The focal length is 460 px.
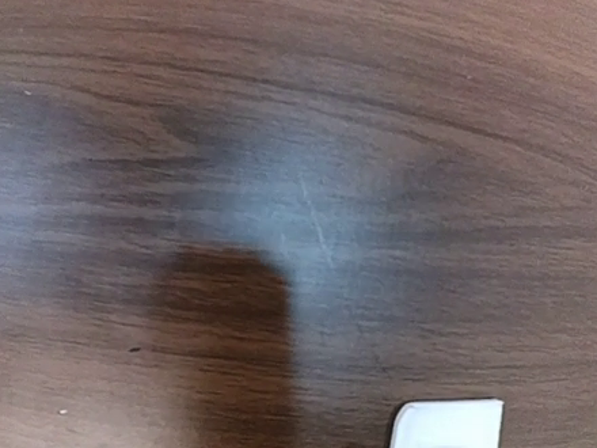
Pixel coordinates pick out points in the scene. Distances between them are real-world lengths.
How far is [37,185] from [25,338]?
4.3 cm

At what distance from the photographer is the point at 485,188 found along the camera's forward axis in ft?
0.425

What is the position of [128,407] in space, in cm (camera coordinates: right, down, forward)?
(-4.7, 4.9, 11.3)

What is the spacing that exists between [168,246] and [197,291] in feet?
0.046

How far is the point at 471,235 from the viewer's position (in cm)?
12.7

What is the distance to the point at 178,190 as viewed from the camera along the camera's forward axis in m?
0.122

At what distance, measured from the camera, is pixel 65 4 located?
12.7cm

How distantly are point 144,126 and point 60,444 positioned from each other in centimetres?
9.3

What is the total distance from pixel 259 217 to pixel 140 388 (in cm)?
5.7

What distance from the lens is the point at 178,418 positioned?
114 mm

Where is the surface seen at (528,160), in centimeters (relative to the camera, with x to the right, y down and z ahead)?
(7.2, -2.1, 13.2)

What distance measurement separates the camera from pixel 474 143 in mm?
131

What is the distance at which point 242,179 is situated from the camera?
124 mm

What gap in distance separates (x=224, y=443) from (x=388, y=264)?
0.067 meters

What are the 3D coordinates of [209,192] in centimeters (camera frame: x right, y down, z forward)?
(-2.4, -0.9, 12.3)

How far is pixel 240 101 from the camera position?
0.127 m

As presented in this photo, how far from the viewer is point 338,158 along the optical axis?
12.7cm
